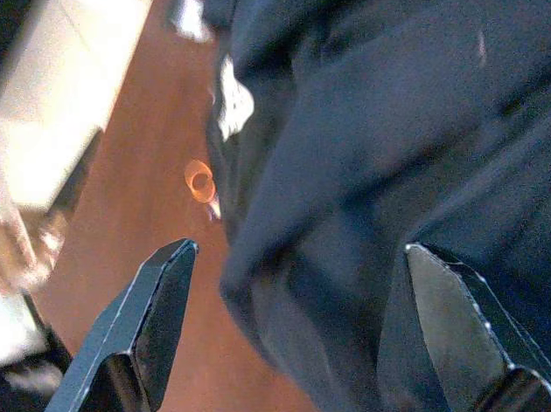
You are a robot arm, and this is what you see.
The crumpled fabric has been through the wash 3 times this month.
Tell me if the dark navy jacket located at (372, 127) is nearer to the camera than 0.08 m. (yes/no) Answer: No
Estimate how far the dark navy jacket located at (372, 127) lies from the point at (401, 360) in the physical scene. I need it in m. Reply in plain English. Answer: I'd say 0.074 m.
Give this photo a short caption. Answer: Gripper reaching towards crumpled navy fabric
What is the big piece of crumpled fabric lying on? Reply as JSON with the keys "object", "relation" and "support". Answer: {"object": "dark navy fabric", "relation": "on", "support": "reddish-brown surface"}
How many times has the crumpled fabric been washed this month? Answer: It has been washed 3 times this month.
How far is the point at (396, 364) from me, looking through this camera, in m? Reply in plain English. Answer: Maybe 0.112 m.
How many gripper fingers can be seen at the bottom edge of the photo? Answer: Two gripper fingers can be seen.
